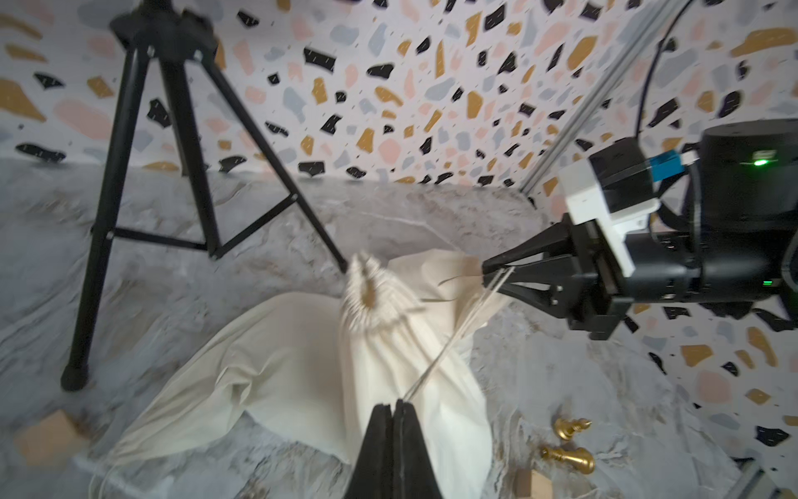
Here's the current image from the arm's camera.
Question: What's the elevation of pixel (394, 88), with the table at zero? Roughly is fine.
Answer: ~0.18m

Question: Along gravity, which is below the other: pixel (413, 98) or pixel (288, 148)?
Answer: Pixel (288, 148)

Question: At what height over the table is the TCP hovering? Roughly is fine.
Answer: ~0.28m

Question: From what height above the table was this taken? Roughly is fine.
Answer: ~0.38m

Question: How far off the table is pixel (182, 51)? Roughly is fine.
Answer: ~0.26m

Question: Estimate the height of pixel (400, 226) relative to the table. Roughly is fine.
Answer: ~0.00m

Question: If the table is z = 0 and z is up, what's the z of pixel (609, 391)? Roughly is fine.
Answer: ~0.00m

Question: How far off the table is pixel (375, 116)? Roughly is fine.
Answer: ~0.12m

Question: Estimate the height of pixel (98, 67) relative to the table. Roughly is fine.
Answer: ~0.13m

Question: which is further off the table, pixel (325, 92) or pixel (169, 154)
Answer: Pixel (325, 92)

